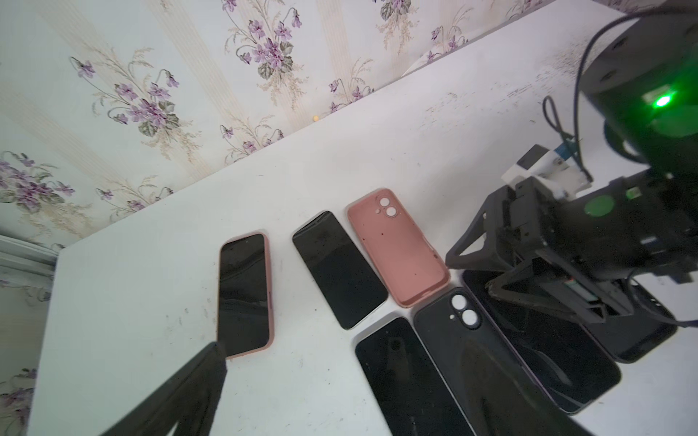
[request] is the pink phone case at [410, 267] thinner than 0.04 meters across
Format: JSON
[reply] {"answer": false}
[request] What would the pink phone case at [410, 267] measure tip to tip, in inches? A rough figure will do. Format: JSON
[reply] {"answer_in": 6}
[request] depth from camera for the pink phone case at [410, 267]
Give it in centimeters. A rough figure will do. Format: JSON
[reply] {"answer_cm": 31}
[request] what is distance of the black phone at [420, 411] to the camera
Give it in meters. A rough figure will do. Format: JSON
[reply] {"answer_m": 0.24}
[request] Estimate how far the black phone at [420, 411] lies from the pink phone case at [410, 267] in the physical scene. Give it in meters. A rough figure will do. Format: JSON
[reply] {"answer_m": 0.14}
